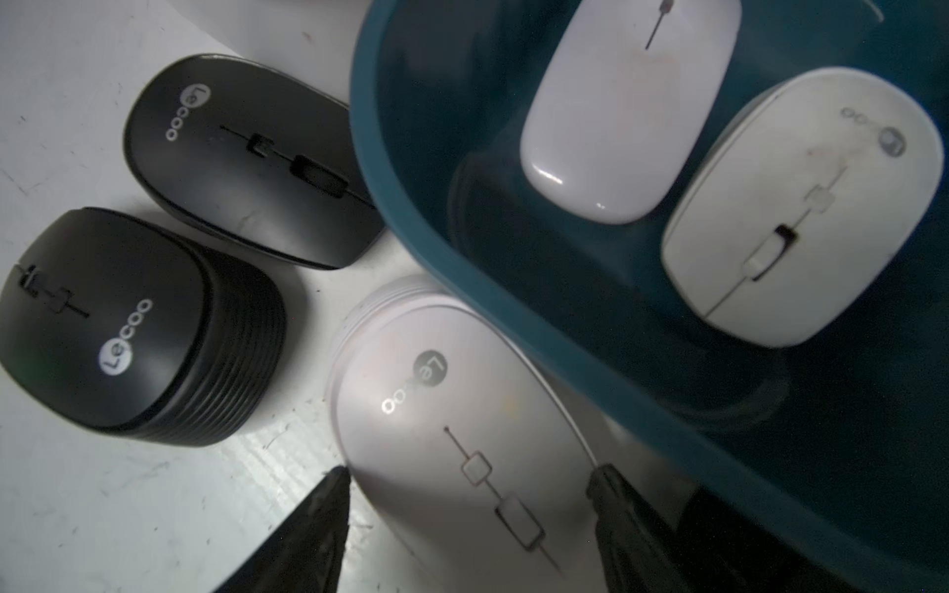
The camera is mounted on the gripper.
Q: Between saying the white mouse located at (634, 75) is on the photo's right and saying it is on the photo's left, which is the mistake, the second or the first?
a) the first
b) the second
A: b) the second
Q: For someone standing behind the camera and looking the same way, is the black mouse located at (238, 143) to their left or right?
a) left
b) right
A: a) left
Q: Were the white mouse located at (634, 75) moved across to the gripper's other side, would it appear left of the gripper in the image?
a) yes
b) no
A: a) yes
